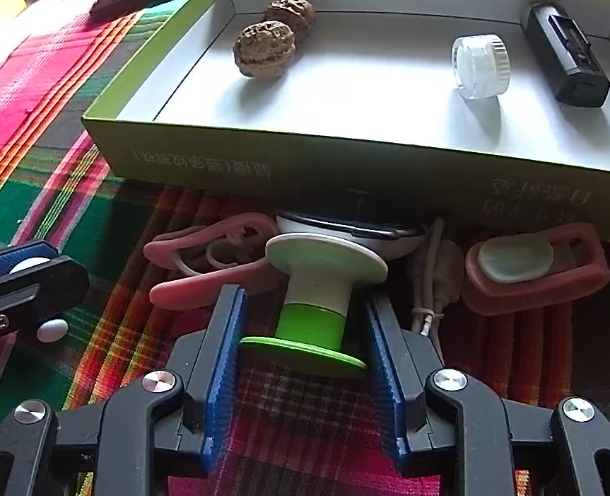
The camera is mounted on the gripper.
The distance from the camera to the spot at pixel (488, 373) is 11.8 cm.
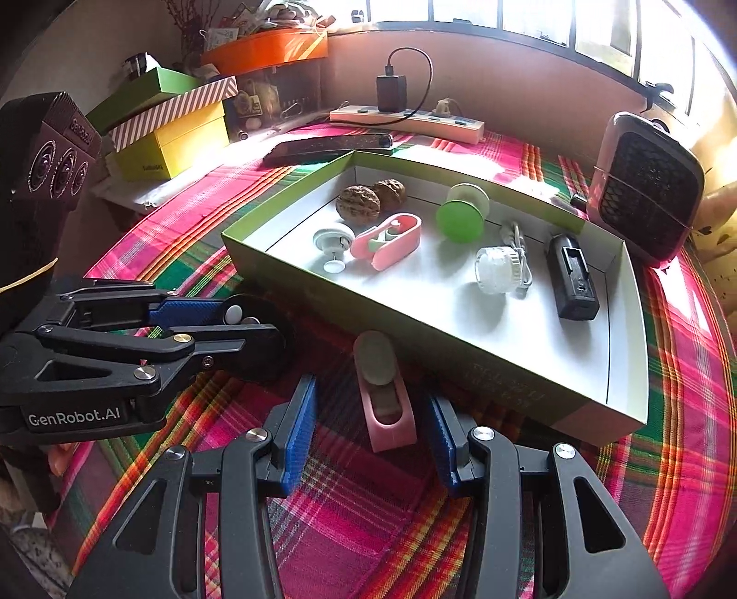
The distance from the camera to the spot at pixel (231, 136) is 43.9 cm.
